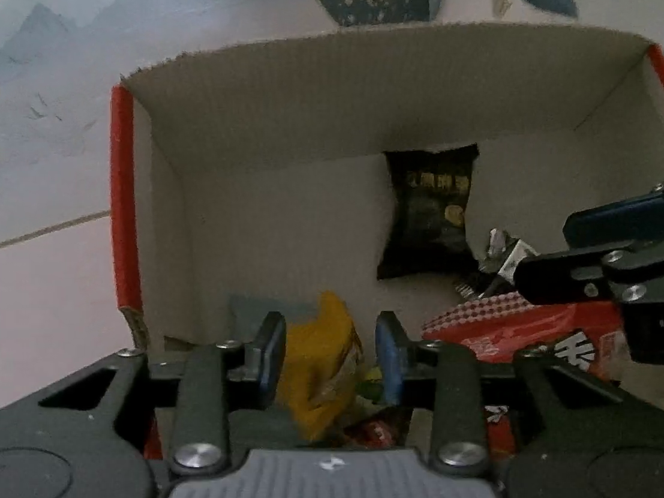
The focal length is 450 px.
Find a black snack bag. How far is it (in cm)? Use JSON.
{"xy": [428, 211], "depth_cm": 23.2}
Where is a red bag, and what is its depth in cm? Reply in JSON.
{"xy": [534, 335], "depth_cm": 18.7}
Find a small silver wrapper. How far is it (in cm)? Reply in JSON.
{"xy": [504, 250], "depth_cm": 25.0}
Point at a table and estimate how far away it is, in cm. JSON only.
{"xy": [54, 128], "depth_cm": 27.6}
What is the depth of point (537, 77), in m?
0.223
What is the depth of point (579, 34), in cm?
18.9
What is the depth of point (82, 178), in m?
0.265
